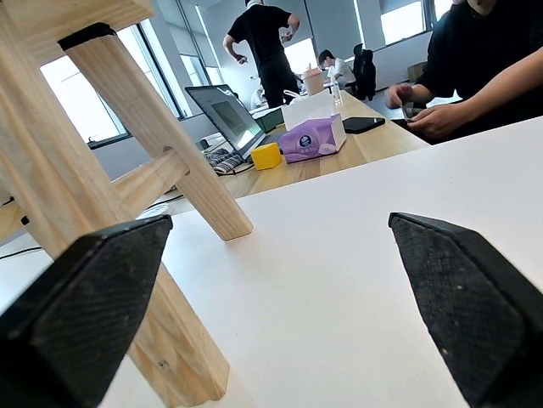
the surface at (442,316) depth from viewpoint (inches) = 2.8
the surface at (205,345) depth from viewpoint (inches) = 5.6
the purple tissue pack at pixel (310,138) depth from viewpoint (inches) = 21.5
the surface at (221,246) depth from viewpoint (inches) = 11.8
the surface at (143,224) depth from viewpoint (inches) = 3.3
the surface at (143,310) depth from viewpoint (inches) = 3.3
